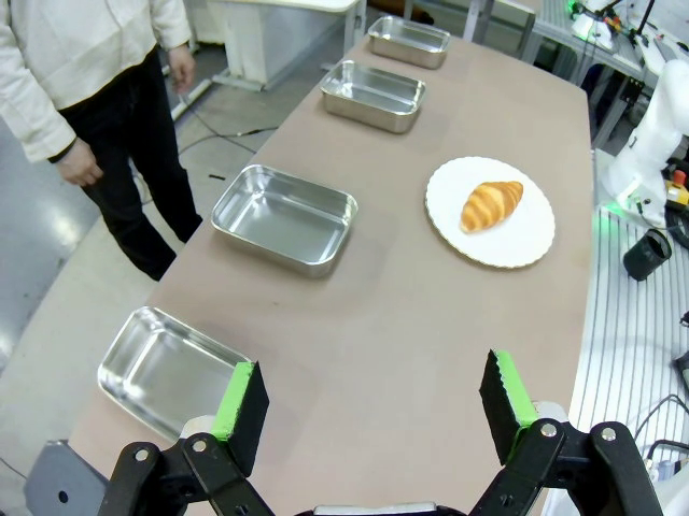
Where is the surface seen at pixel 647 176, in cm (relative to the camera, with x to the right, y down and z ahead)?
(74.0, -21.2, 73.3)

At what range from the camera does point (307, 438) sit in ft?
1.396

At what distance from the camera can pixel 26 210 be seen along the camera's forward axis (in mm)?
1639

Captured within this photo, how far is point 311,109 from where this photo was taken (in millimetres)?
716

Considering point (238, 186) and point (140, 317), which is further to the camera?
point (238, 186)

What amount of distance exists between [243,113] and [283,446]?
78.20 inches

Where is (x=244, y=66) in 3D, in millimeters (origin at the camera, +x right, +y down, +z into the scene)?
(-601, -1197, 2107)

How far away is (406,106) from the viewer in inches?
28.58

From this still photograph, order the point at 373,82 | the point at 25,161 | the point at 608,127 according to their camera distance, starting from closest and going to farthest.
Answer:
the point at 373,82
the point at 608,127
the point at 25,161

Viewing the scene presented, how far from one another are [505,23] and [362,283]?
11.266ft

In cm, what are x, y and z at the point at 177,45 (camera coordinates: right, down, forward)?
(-42.6, -55.6, 82.5)

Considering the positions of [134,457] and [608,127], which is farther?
[608,127]

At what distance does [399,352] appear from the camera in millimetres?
485

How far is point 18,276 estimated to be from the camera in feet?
4.769

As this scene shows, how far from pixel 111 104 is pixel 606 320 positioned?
118.6 cm

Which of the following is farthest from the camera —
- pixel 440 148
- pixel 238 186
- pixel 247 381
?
pixel 440 148

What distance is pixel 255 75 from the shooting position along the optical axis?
7.007 ft

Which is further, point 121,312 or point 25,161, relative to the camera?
point 25,161

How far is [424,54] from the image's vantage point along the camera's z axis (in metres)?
0.780

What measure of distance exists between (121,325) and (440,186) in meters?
1.381

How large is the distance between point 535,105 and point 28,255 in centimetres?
218.7

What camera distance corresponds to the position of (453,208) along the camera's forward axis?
59.9cm

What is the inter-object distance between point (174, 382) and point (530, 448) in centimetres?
45.7
